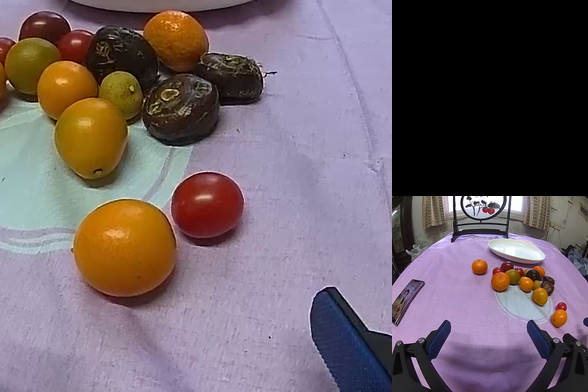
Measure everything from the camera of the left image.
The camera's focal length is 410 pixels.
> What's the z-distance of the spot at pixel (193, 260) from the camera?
About 17.2 centimeters.
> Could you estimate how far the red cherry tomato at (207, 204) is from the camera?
About 16.7 centimeters.
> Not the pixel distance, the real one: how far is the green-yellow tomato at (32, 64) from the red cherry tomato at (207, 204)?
About 15.0 centimeters.
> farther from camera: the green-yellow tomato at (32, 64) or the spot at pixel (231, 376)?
The green-yellow tomato at (32, 64).
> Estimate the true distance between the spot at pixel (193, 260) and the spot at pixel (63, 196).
About 7.3 centimeters.
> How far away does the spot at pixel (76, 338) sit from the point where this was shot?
About 14.7 centimeters.
